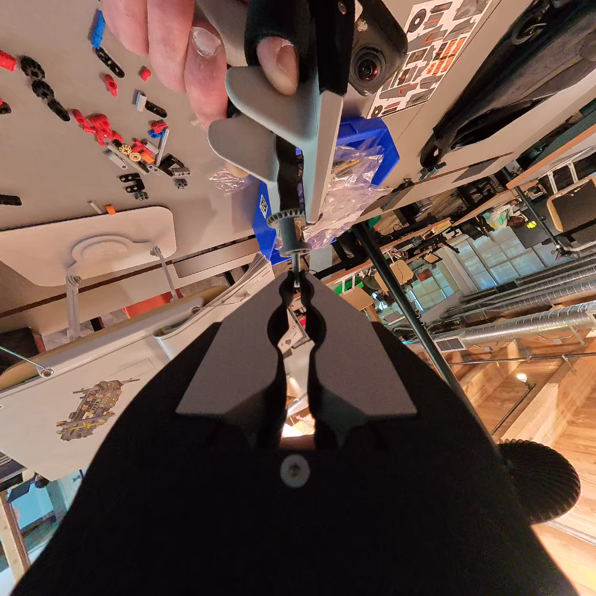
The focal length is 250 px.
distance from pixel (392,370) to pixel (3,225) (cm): 46.3
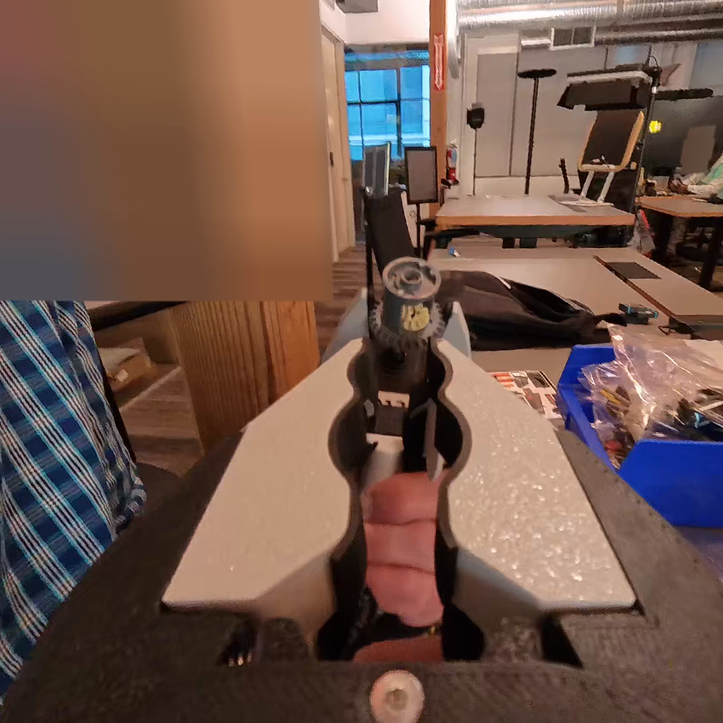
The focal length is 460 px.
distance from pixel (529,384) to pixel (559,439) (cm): 62.4
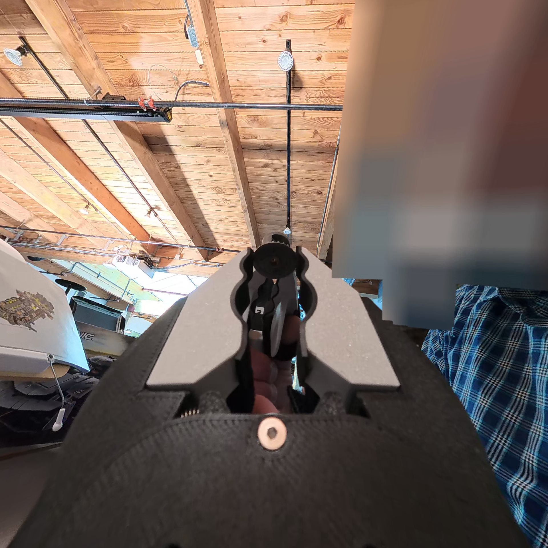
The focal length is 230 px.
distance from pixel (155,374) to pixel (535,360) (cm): 30.0
